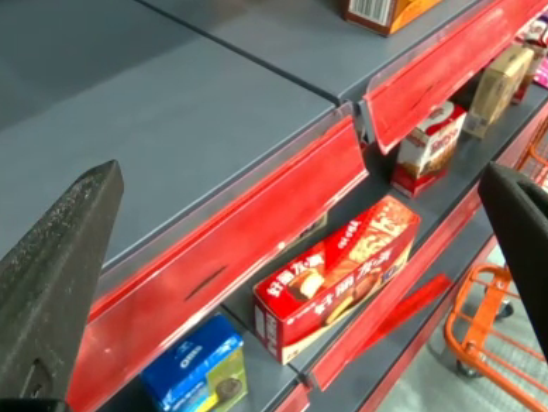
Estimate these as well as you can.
Which one's nearer, the spot at pixel <355, 16> or the grey shelf seen at <166, 99>?
Answer:
The grey shelf seen at <166, 99>.
Could you estimate how far the spot at pixel <21, 117> is from the camera? I need it in cm.
Answer:
Roughly 25.7 centimeters from the viewpoint.
Let me know the depth of the spot at pixel <428, 392>. I need it in cm.
Answer:
Somewhere near 103.1 centimeters.
Is the spot at pixel <178, 298> more than 9 centimeters from where the picture was taken? Return a boolean.
Answer:
True
